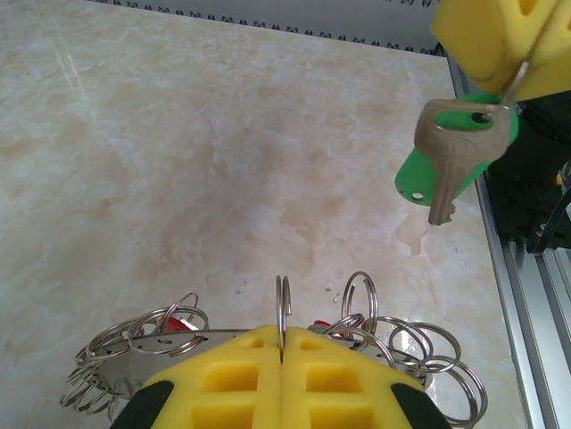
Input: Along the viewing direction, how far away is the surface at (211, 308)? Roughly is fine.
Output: about 0.27 meters
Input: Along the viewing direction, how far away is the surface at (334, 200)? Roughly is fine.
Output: about 0.35 meters
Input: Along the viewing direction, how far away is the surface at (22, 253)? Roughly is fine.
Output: about 0.29 meters
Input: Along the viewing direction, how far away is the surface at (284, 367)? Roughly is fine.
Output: about 0.07 meters
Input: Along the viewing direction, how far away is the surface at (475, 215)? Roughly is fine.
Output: about 0.35 meters
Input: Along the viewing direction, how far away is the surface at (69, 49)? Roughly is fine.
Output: about 0.48 meters
